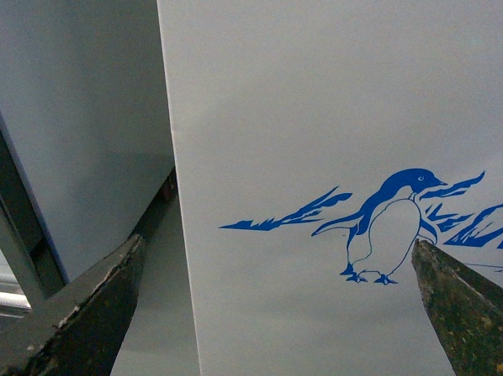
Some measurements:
Relative to the gripper, how far over to the left or right is the blue penguin at <420, 179>? Round it.

12 centimeters right to line up with the blue penguin at <420, 179>.

Going 30 centimeters along the direction the fingers point: short of the blue penguin at <420, 179> still?

no

